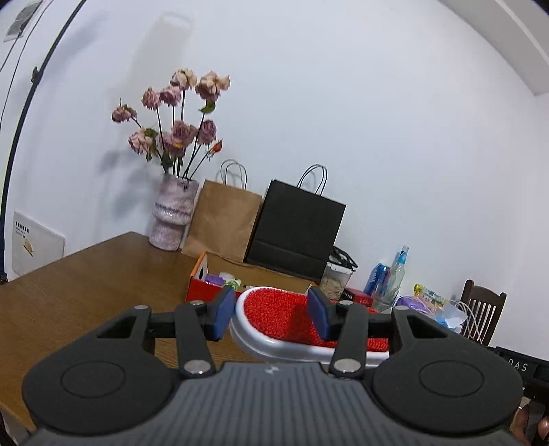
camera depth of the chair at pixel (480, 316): 96.2 centimetres.
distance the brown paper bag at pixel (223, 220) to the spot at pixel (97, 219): 53.8 centimetres.
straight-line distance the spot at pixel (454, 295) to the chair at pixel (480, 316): 21.9 centimetres.
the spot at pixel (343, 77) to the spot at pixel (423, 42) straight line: 59.4 centimetres.
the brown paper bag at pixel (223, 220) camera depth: 83.1 centimetres.
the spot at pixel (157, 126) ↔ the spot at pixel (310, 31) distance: 73.5 centimetres.
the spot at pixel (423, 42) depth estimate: 86.9 centimetres.
